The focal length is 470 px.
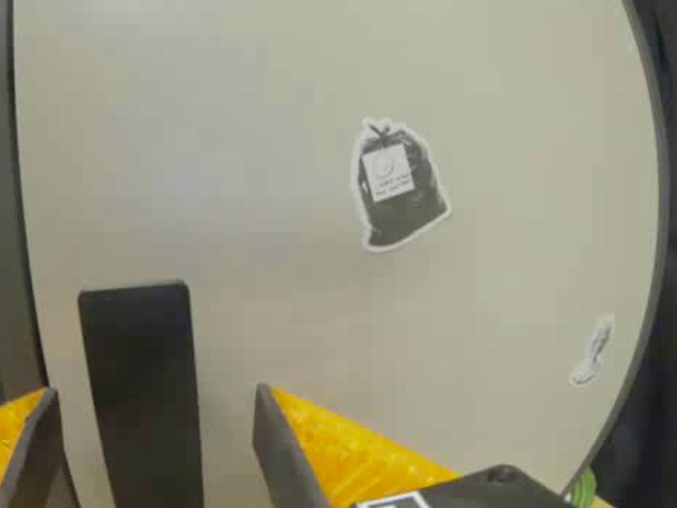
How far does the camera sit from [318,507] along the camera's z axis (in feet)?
0.270

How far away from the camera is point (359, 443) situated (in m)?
0.113

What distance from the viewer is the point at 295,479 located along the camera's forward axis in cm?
9.8

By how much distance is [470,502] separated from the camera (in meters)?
0.078

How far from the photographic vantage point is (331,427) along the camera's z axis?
0.395 feet

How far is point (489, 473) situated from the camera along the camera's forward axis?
8.7 cm

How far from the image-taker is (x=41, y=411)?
0.106m

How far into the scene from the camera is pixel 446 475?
0.096 meters

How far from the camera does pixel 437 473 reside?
0.320ft

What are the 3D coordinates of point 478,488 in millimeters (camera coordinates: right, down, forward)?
(33, 53, 83)
